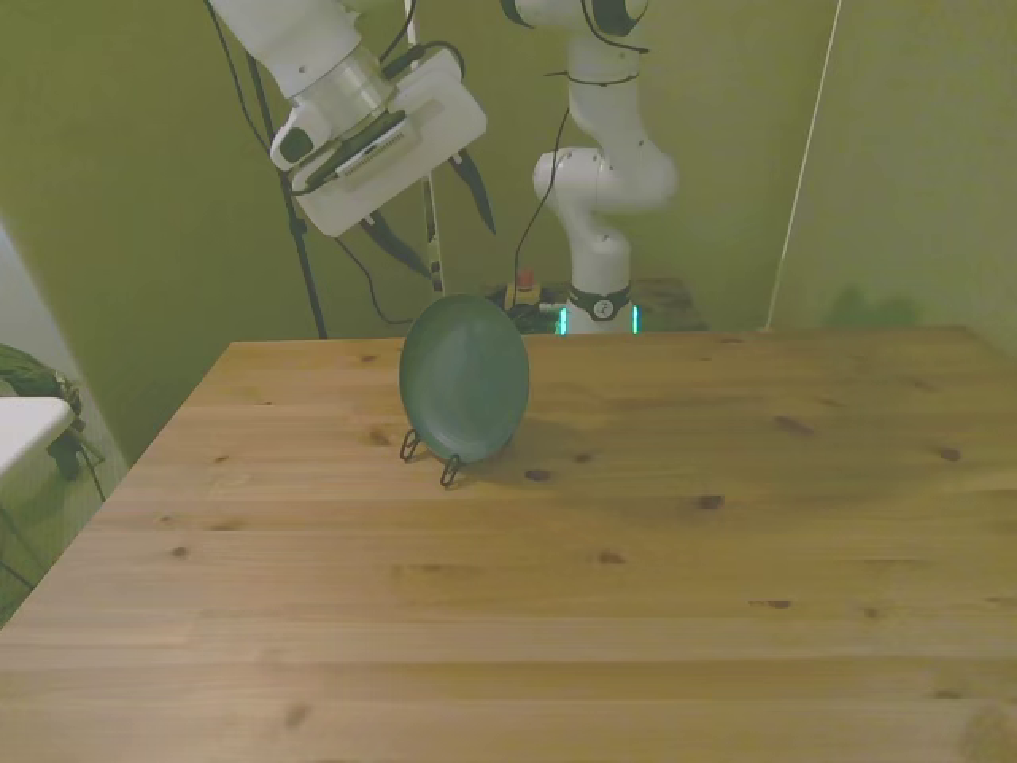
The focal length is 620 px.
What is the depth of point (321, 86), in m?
0.52
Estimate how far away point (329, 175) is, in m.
0.59
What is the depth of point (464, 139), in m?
0.59
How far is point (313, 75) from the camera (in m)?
0.51
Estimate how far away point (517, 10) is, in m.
0.85
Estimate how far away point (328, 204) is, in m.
0.61
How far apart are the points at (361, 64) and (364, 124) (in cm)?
4.9
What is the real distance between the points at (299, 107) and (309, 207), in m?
0.09
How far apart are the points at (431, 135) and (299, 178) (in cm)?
13.0
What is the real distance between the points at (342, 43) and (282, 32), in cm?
4.8
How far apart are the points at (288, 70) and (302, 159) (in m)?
0.07
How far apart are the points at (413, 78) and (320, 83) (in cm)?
8.5
